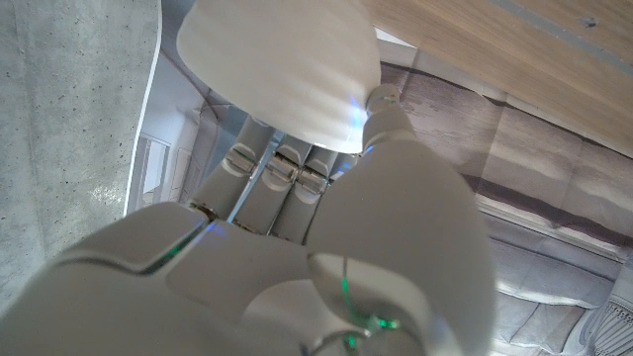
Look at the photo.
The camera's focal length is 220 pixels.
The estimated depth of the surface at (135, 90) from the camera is 56 cm.
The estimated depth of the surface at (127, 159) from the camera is 61 cm.
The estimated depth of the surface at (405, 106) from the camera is 52 cm.
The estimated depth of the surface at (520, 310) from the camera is 61 cm.
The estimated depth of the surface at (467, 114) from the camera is 51 cm.
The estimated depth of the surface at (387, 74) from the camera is 50 cm.
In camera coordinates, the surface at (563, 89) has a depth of 37 cm.
